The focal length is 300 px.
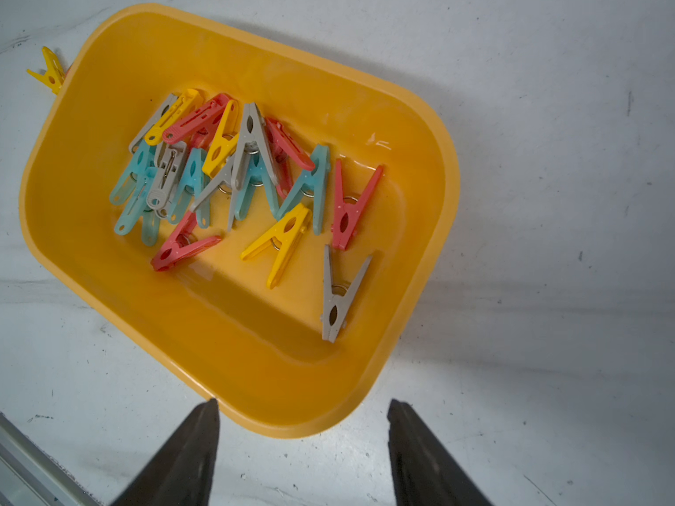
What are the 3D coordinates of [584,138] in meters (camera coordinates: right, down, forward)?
(0.142, -0.062, 0.189)

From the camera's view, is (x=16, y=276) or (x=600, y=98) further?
(x=16, y=276)

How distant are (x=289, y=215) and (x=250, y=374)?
0.10m

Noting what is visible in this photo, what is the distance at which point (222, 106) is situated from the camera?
213mm

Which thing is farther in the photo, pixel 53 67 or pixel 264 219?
pixel 53 67

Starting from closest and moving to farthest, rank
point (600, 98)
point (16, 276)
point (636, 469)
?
point (636, 469)
point (600, 98)
point (16, 276)

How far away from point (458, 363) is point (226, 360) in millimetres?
136

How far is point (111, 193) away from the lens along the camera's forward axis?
0.732ft

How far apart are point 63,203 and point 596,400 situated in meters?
0.35

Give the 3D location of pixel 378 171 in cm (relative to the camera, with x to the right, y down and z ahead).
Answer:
(2.5, -4.9, 19.2)

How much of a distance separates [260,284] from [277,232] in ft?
0.12

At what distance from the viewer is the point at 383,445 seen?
0.19 meters

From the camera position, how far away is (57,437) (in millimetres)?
221

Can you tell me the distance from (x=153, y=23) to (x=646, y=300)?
1.079ft

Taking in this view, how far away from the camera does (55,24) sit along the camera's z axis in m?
0.27

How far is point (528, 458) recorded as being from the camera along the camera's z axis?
0.18 meters

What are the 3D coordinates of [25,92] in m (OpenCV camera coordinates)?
(-0.318, -0.153, 0.265)

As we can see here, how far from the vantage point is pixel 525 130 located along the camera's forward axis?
7.65 inches

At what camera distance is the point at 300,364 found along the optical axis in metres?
0.19

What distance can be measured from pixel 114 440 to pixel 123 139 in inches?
8.78

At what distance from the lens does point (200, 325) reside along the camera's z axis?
0.18 metres

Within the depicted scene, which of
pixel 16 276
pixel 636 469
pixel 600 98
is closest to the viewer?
pixel 636 469

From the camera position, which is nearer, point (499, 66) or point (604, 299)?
point (604, 299)
